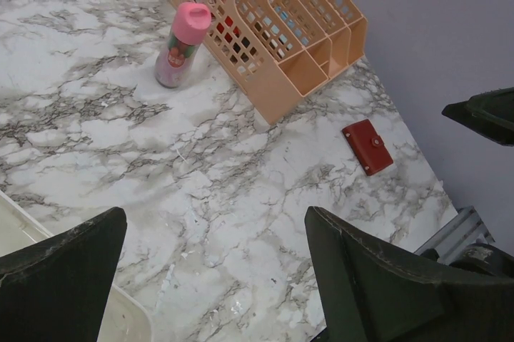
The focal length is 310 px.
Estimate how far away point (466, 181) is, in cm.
69.6
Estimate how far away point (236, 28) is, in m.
0.483
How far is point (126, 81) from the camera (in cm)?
43.2
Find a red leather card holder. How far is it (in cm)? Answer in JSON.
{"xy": [364, 140], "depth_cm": 59.8}
